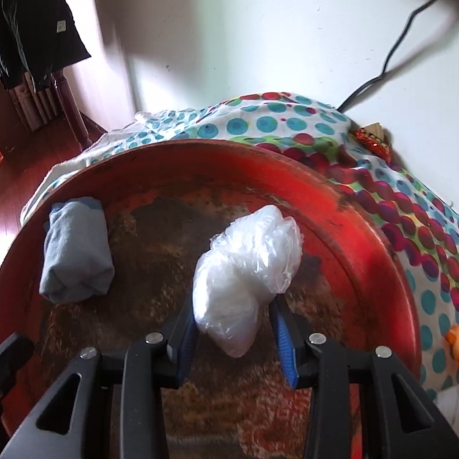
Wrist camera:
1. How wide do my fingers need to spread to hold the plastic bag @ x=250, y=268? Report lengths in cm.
4.0 cm
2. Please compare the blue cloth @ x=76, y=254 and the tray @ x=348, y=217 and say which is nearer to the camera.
Pretty sure it's the blue cloth.
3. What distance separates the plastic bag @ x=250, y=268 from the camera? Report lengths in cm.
I'd say 10.2 cm.
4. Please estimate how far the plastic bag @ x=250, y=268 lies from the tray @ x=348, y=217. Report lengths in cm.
That's roughly 10.0 cm.
